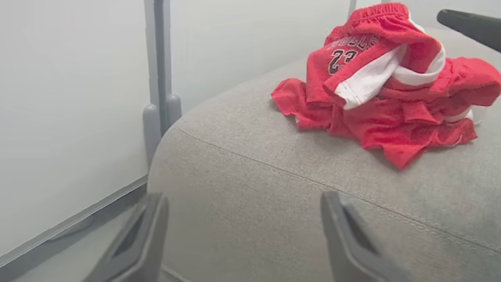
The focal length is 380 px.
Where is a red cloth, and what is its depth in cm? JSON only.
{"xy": [398, 121], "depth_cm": 42.3}
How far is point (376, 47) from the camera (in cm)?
39.9
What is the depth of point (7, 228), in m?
0.628
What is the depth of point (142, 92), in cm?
79.3
